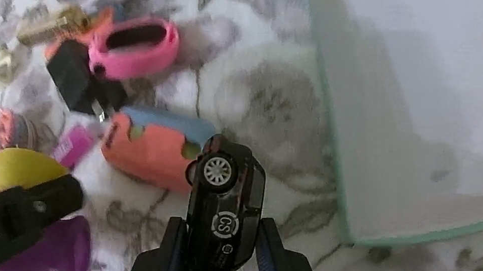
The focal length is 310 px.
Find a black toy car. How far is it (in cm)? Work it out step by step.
Position in the image: (227, 179)
Endpoints: (187, 225), (256, 229)
Size in pixels = √((256 - 187)² + (229 - 225)²) = 69 px
True size ≈ 2.4 cm
Depth = focal length × true size / size in pixels = 310 × 2.4 / 69 = 10.8 cm
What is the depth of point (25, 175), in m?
0.132
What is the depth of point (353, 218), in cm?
14.6
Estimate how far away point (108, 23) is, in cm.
21.2
